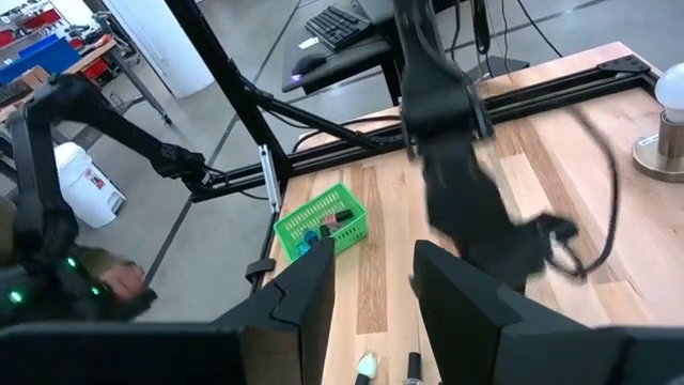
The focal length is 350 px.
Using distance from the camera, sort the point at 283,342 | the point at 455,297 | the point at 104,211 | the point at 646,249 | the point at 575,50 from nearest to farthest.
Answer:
the point at 283,342 < the point at 455,297 < the point at 646,249 < the point at 575,50 < the point at 104,211

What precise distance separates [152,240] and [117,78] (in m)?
3.552

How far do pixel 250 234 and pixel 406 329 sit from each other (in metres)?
1.786

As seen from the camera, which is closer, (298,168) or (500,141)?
(500,141)

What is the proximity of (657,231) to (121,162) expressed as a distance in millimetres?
4476

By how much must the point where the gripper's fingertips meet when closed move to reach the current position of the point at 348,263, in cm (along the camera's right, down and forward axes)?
(0.0, 10.1, 48.1)

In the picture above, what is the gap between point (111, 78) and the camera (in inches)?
186.20

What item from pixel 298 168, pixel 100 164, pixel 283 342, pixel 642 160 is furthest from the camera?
pixel 100 164

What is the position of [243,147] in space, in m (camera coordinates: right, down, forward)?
(-0.845, -0.393, 2.938)

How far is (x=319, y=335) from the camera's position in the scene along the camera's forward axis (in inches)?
3.15

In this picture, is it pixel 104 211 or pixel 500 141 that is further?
pixel 104 211

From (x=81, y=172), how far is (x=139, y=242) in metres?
0.815

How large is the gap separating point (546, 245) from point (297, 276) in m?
0.294

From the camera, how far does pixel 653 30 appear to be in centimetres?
208.3

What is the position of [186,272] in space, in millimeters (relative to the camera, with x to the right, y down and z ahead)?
(-951, 481, 2099)

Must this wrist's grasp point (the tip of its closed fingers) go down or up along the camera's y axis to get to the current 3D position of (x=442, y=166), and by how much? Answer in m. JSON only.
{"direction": "up", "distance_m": 0.041}

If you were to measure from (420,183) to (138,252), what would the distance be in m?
2.427

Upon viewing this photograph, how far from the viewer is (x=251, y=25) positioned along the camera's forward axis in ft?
16.042

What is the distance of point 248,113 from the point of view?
2.358 feet

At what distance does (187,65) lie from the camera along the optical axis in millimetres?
3924

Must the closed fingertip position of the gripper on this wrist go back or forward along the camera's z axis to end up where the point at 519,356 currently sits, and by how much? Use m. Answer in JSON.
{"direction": "back", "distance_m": 0.057}

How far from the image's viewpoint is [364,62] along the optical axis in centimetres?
105.8

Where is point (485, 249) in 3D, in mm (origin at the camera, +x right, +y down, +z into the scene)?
(124, 49, 298)

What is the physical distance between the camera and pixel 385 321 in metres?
0.493

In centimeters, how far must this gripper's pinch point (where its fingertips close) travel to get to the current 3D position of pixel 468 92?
27.8

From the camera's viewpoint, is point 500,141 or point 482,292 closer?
point 482,292

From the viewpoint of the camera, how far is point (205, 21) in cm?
61.4
